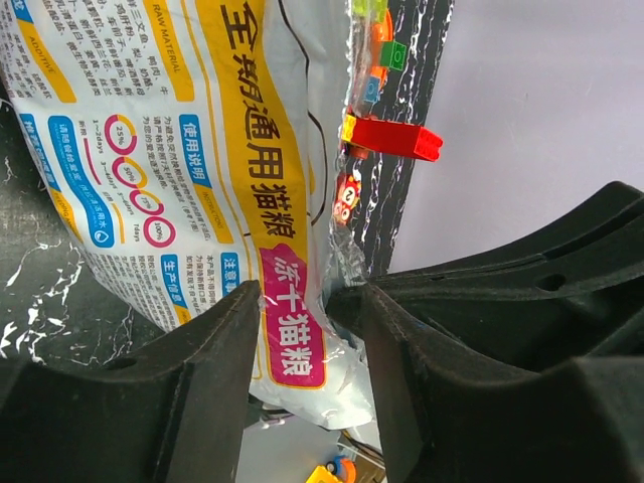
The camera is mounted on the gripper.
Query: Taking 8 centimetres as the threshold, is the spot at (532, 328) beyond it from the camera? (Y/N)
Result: Y
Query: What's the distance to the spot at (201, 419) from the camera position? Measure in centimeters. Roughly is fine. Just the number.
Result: 8
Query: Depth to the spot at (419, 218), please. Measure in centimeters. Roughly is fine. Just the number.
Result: 76
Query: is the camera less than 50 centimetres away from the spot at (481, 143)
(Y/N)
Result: N
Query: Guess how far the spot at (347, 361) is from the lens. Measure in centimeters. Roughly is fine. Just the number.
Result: 22
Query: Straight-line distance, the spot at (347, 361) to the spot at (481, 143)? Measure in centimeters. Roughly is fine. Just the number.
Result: 59
